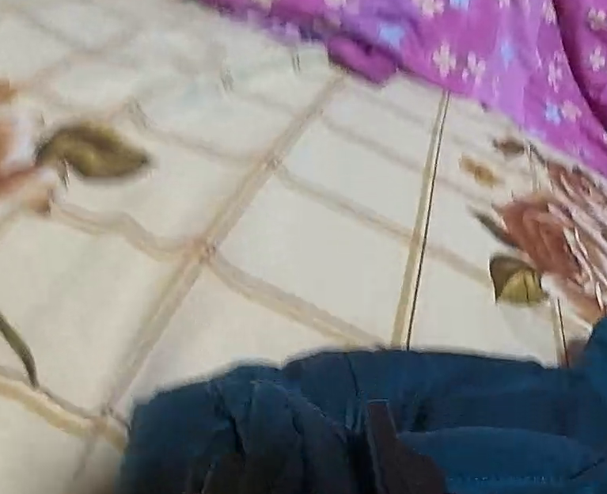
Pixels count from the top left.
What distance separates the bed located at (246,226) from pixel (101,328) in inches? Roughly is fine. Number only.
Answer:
4
